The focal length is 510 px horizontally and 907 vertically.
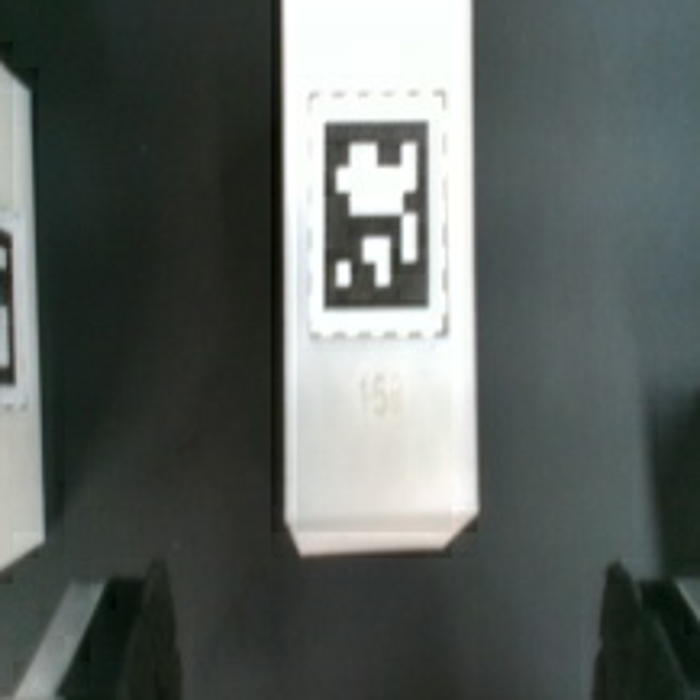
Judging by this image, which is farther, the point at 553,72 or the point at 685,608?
the point at 553,72

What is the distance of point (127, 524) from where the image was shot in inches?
4.97

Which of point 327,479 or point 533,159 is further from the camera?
point 533,159

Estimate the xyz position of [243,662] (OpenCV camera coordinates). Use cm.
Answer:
(-2.6, 4.3, 12.6)

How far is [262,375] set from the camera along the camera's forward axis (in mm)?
128

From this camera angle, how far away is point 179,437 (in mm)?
127

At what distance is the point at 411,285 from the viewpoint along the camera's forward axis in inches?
3.73

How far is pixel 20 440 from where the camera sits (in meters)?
0.12

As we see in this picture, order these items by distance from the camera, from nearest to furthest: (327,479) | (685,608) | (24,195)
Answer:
(685,608) < (327,479) < (24,195)

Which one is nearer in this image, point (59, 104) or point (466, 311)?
point (466, 311)

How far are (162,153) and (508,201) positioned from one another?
8.8 centimetres

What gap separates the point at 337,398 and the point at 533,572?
0.211 ft

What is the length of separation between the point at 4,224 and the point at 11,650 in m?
0.06

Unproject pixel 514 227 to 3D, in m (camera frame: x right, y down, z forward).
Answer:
(0.042, -0.018, 0.130)

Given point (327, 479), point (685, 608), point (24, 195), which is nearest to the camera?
point (685, 608)

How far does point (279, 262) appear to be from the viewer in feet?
0.42

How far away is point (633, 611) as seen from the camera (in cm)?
7.6

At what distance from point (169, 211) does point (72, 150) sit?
0.083ft

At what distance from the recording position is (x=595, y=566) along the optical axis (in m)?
0.13

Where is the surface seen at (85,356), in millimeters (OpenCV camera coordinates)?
(-65, 1, 127)

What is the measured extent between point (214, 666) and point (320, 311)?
0.06m

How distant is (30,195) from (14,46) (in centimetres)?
2.2

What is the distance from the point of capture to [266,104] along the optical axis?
0.13m
